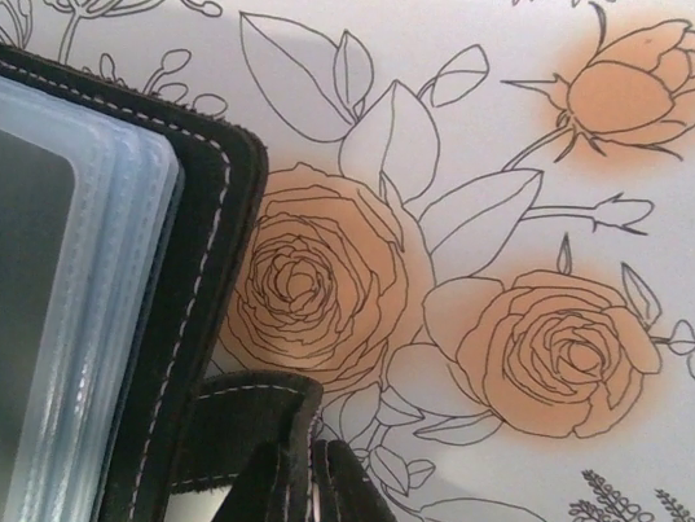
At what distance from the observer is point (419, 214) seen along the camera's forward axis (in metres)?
0.09

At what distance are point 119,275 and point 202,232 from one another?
12 millimetres

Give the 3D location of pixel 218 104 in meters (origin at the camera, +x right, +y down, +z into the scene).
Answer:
(-0.022, -0.026, 0.091)

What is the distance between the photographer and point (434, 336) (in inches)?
3.55

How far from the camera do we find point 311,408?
9.4cm

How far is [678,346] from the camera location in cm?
8.4

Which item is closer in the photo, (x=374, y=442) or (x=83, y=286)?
(x=83, y=286)

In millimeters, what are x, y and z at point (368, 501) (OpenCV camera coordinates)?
(2, 30, 69)

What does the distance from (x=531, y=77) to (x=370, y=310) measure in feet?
0.14

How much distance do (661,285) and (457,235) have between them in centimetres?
2.9

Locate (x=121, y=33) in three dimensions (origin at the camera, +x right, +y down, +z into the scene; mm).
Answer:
(-39, -39, 93)

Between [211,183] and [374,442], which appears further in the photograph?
[374,442]

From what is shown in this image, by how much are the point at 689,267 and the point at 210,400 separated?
0.08 meters

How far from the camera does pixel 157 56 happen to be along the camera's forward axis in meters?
0.09

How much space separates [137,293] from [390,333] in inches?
1.62

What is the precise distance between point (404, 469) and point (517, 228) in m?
0.04

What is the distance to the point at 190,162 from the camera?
67 mm

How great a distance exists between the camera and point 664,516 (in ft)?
0.29

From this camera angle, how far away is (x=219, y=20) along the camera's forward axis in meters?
0.09

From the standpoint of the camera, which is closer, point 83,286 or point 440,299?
point 83,286

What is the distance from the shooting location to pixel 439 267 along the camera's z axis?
3.49 inches
